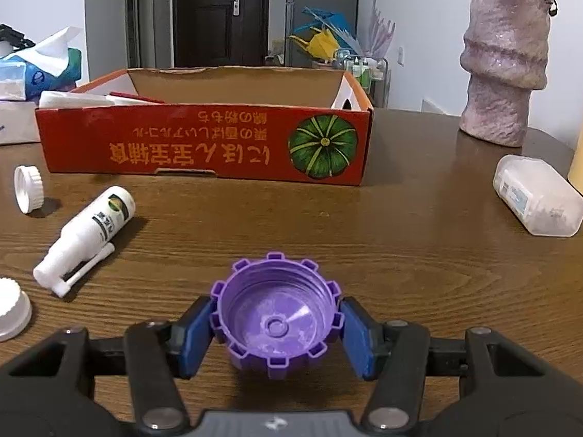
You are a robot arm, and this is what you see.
Q1. If a detector's box slid from the white spray bottle at [91, 238] onto the vase at [506, 60] by mistake, did it slide left or right?
A1. right

Q2. With y measured upward from the image's bottom edge, which of the white spray bottle at [91, 238] or the vase at [506, 60] comes first when sorting by y descending?
A2. the vase

Q3. If the picture were rotated 90 degrees clockwise, would the vase at [506, 60] appear above or below the white spray bottle at [91, 238]?
A3. below

Q4. Suppose a half-photo thumbnail must include the part of the orange cardboard box at [204, 147]. Which half, right or left, should it show?
A4. left

Q5. Would a student be correct in claiming the camera is closer to the white spray bottle at [91, 238] than to the purple notched cap at [275, 315]?
A5. no

Q6. Were the photo reflected across its vertical midline, where would the orange cardboard box at [204, 147] end up, right or left?
A6. right

